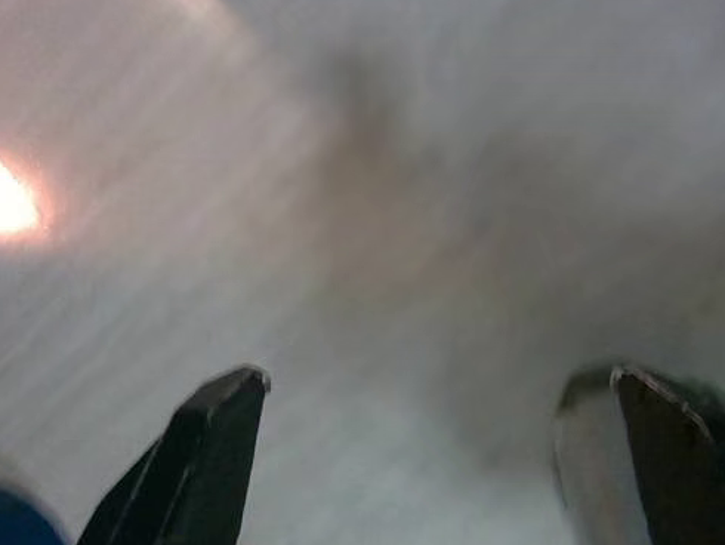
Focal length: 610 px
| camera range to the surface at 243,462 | 10.3 centimetres |
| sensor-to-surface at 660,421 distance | 8.9 centimetres |
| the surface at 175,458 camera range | 7.9 centimetres |
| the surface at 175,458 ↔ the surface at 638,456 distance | 7.2 centimetres |
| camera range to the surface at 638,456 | 9.6 centimetres |
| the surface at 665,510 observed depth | 8.6 centimetres |
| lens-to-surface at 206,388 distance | 9.7 centimetres |
